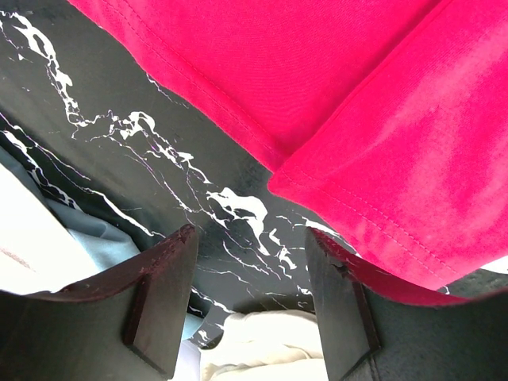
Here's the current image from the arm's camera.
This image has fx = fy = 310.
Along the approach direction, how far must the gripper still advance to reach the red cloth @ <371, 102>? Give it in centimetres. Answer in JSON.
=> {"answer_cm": 2.3}
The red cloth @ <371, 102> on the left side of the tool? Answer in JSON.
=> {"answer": false}
